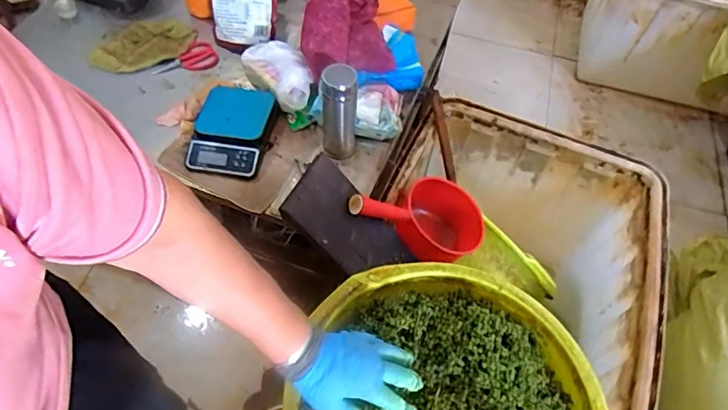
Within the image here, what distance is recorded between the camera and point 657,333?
2.889 feet

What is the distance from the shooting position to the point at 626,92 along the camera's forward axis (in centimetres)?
183.5

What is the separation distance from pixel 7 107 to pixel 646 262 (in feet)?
3.557

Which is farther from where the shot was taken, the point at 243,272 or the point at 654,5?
the point at 654,5

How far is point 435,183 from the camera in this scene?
1031 mm

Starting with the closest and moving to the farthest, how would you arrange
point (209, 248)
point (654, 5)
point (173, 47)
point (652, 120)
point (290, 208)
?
point (209, 248), point (290, 208), point (173, 47), point (654, 5), point (652, 120)

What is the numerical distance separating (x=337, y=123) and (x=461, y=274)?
42.9 centimetres

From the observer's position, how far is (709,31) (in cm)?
162.0

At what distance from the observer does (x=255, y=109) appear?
1.056m

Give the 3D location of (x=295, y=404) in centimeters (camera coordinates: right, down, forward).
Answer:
(-8.2, 24.0, 59.1)

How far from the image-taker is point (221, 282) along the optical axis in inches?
18.13

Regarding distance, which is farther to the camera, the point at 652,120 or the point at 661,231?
the point at 652,120

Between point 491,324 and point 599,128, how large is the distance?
1402 millimetres

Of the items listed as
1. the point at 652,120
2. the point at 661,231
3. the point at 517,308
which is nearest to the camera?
the point at 517,308

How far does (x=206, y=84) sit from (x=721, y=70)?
4.889 ft

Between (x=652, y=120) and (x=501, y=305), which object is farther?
(x=652, y=120)

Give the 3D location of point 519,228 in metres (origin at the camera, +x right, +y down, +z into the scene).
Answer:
(0.430, 0.066, 1.352)

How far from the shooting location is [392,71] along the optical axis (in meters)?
1.116

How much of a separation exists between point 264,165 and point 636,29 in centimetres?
138.9

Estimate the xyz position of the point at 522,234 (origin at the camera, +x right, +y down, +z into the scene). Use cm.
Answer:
(43.6, 8.1, 134.9)

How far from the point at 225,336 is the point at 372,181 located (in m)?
0.624

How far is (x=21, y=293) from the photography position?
0.305 metres

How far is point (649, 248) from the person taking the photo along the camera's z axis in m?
1.006
